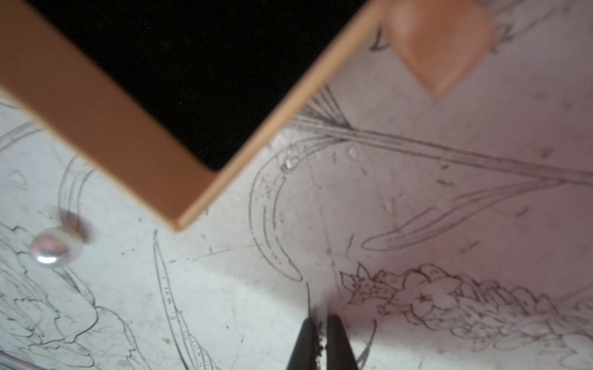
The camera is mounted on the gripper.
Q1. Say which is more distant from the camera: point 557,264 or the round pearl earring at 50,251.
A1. Depth comparison of point 557,264 and the round pearl earring at 50,251: the farther is the round pearl earring at 50,251.

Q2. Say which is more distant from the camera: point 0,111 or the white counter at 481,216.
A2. Depth comparison of point 0,111 and the white counter at 481,216: the farther is point 0,111.

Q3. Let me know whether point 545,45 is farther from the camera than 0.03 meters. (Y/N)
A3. Y.

